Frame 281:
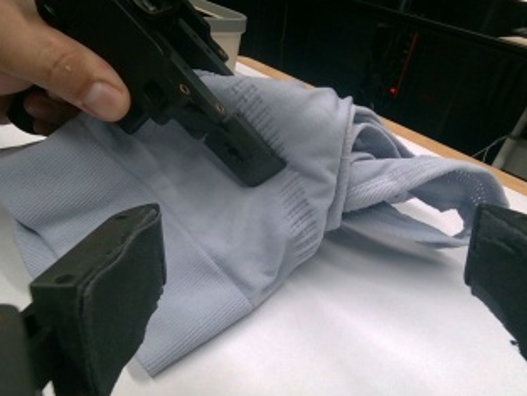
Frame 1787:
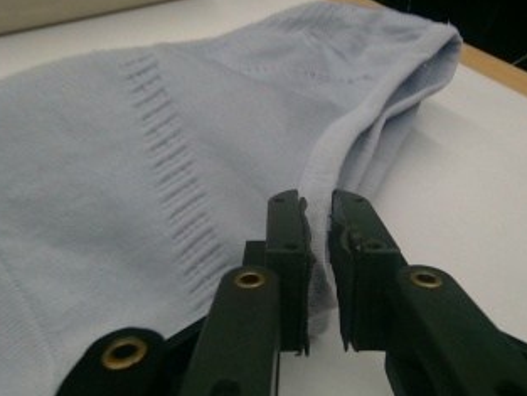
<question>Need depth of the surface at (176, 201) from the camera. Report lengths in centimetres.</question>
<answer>~13 centimeters.</answer>
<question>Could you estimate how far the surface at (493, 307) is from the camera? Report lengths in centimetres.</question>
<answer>~16 centimeters.</answer>
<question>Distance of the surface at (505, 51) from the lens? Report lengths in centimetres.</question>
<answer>~142 centimeters.</answer>
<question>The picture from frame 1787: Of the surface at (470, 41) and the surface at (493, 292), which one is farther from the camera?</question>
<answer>The surface at (470, 41).</answer>
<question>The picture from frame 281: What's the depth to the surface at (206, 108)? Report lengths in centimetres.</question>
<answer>~17 centimeters.</answer>
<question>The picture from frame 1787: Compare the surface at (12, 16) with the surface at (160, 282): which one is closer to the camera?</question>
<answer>The surface at (160, 282).</answer>
